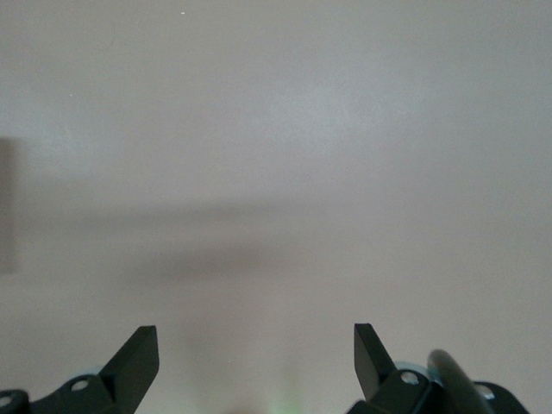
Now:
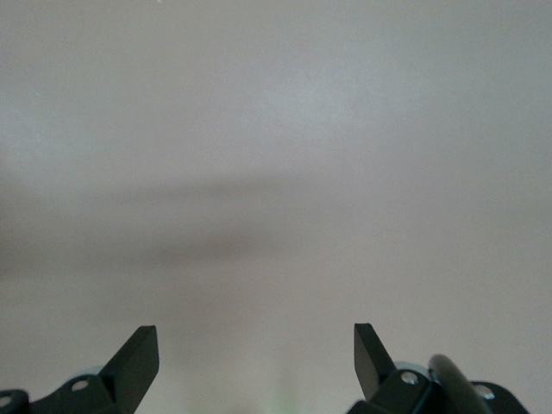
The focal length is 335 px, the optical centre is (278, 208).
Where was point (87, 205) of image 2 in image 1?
[110, 198]
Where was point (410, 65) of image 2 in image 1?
[410, 72]
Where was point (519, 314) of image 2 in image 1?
[516, 309]
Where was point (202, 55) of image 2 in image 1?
[219, 62]
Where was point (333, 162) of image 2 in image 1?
[338, 161]
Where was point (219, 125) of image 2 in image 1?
[233, 125]
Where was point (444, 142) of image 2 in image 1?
[441, 144]
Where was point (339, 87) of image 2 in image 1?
[344, 92]
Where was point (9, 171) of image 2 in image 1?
[40, 165]
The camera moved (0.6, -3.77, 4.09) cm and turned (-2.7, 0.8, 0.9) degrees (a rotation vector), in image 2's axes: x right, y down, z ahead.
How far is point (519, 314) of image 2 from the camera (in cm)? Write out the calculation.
Same point in image 1: (516, 309)
Lens distortion: small
Without the rotation = (516, 309) rotated by (2.7, -0.8, -0.9) degrees = (507, 288)
Parallax in y = 288 − 314 = -26 px
Pixels from centre = 288 − 208 = 80 px
Depth = (focal length × move down − pixels from centre × move ahead) / parallax = (335 × (-3.77) − 80 × 4.09) / (-26) = (-1262.95 − 327.2) / (-26) = -1590.15 / (-26) = 61.2 cm
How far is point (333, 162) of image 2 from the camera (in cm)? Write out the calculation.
Same point in image 1: (338, 161)
Lens distortion: small
Without the rotation = (338, 161) rotated by (2.7, -0.8, -0.9) degrees = (333, 144)
Parallax in y = 144 − 162 = -18 px
Pixels from centre = 144 − 208 = -64 px
Depth = (focal length × move down − pixels from centre × move ahead) / parallax = (335 × (-3.77) − (-64) × 4.09) / (-18) = (-1262.95 − (-261.76)) / (-18) = -1001.19 / (-18) = 55.6 cm
